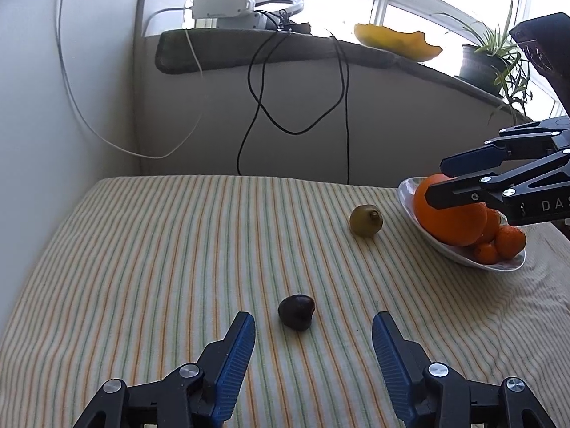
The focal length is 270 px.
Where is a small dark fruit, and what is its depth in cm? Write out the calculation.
Pixel: (295, 312)
Endpoints: (278, 306), (312, 316)
Span in pixels = √((312 − 278)² + (316 − 306)²) = 35 px
Actual span ≈ 2.3 cm
Depth = focal length × actual span / span in pixels = 270 × 2.3 / 35 = 17.7 cm
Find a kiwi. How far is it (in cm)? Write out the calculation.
Pixel: (364, 221)
Endpoints: (349, 220), (383, 220)
Span in pixels = 383 − 349 = 34 px
Actual span ≈ 3.3 cm
Depth = focal length × actual span / span in pixels = 270 × 3.3 / 34 = 26.2 cm
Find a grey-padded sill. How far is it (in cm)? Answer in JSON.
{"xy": [219, 48], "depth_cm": 33.9}
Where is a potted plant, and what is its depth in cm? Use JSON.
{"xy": [495, 66], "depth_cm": 40.5}
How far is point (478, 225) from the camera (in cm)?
21.6
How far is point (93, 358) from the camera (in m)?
0.125
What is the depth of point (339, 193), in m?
0.329
